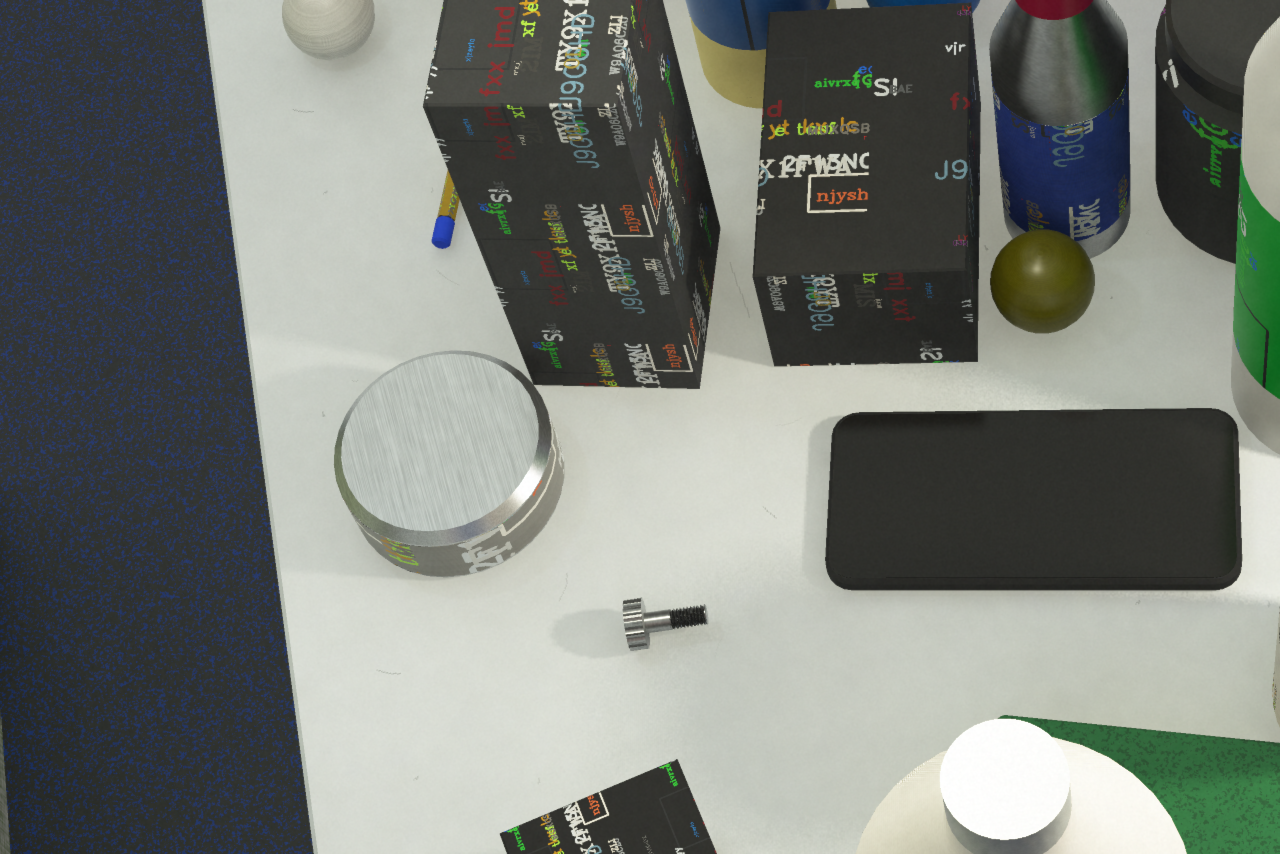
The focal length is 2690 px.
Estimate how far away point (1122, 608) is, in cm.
97.8
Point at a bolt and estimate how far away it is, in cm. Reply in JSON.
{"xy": [656, 621], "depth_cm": 99.3}
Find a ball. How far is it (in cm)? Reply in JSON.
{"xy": [1042, 281], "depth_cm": 100.9}
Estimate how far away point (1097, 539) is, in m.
0.985
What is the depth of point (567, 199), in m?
0.945
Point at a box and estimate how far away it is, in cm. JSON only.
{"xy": [580, 184], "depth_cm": 93.6}
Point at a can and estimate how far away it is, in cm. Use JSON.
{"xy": [449, 463], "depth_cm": 101.5}
